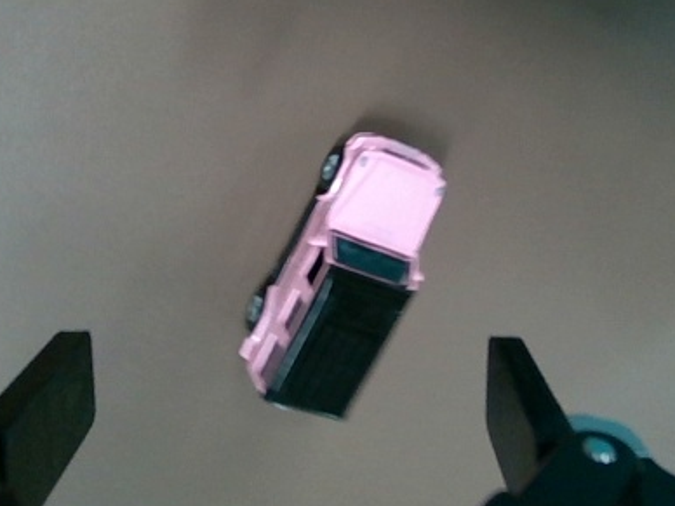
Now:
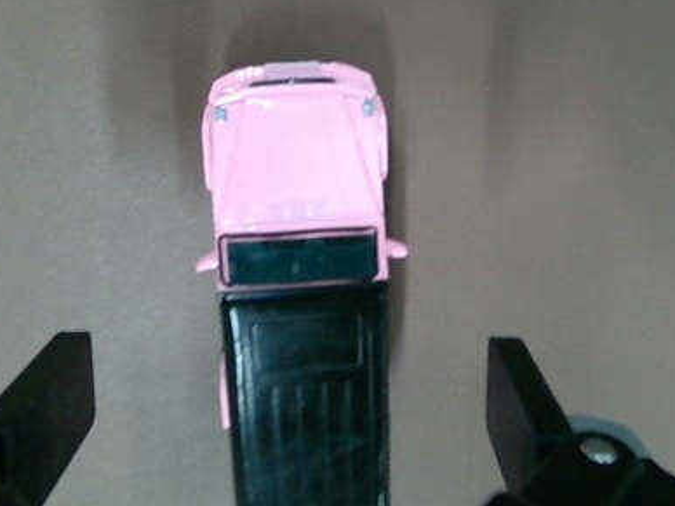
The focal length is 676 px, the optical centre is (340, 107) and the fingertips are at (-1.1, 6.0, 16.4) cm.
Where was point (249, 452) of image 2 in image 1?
[295, 360]
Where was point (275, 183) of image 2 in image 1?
[372, 211]
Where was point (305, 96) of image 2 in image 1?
[410, 172]
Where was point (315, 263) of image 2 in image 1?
[375, 265]
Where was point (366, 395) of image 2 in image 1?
[371, 349]
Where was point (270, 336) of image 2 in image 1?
[341, 297]
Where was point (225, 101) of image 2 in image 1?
[368, 155]
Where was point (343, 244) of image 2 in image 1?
[392, 261]
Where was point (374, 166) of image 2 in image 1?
[425, 225]
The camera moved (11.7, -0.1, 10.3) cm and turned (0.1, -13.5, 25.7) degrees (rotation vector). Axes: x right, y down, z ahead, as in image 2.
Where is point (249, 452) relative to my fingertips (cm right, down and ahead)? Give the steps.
In image 1: (295, 360)
Lens distortion: small
With the camera's turn undone = (295, 360) rotated by (-0.1, 13.5, -25.7) degrees = (569, 328)
Shift in x = 569 - 249 = 320 px
Pixels from centre = 569 - 340 = 229 px
Depth = (focal length * move right - pixels from centre * move ahead) / shift = (676 * 11.7 - 229 * 10.3) / 320 = (7909.2 - 2358.7) / 320 = 5550.5 / 320 = 17.3 cm
Right of the camera = (x - centre x) * depth / focal length = (249 - 340) * 17.3 / 676 = -2.3 cm
Down from the camera = (y - centre y) * depth / focal length = (452 - 107) * 17.3 / 676 = 8.8 cm
Offset = (right, down, depth) - fingertips = (-2.3, 8.8, 17.3) - (-1.1, 6.0, 16.4) = (-1.2, 2.8, 0.9) cm
Between the fingers? no
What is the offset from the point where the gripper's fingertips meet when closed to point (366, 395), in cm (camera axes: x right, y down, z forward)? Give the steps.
In image 1: (371, 349)
Lens distortion: small
With the camera's turn undone = (371, 349) rotated by (-0.1, 13.5, -25.7) degrees = (641, 288)
Shift in x = 641 - 366 = 275 px
Pixels from centre = 641 - 340 = 301 px
Depth = (focal length * move right - pixels from centre * move ahead) / shift = (676 * 11.7 - 301 * 10.3) / 275 = (7909.2 - 3100.3) / 275 = 4808.9 / 275 = 17.5 cm
Right of the camera = (x - centre x) * depth / focal length = (366 - 340) * 17.5 / 676 = 0.7 cm
Down from the camera = (y - centre y) * depth / focal length = (395 - 107) * 17.5 / 676 = 7.5 cm
Offset = (right, down, depth) - fingertips = (0.7, 7.5, 17.5) - (-1.1, 6.0, 16.4) = (1.8, 1.5, 1.1) cm
Between the fingers? maybe
